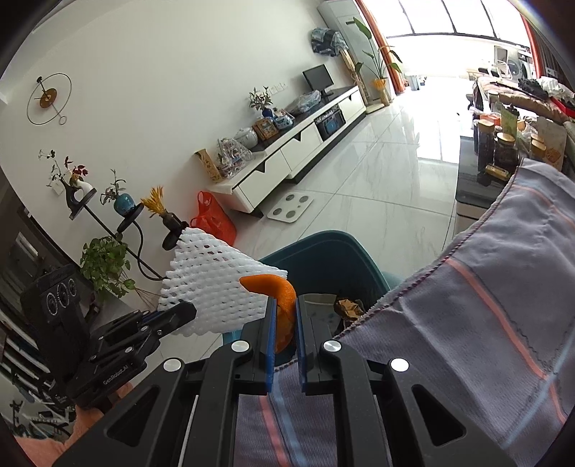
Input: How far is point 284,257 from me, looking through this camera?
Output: About 11.8 in.
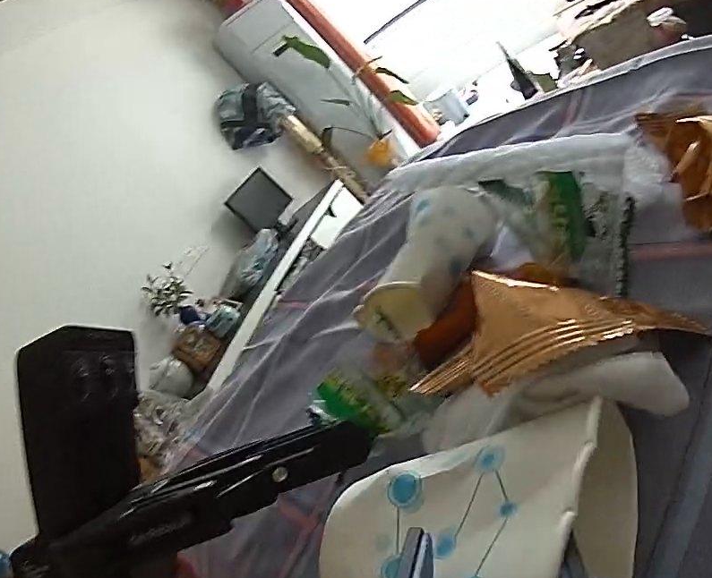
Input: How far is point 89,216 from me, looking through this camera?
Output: About 92.3 in.
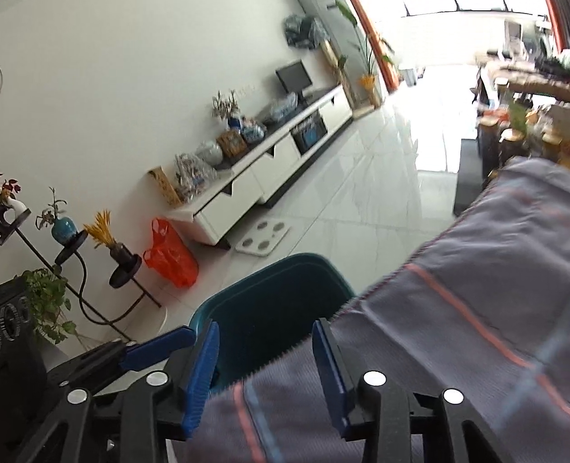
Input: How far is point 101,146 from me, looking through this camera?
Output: About 52.7 in.
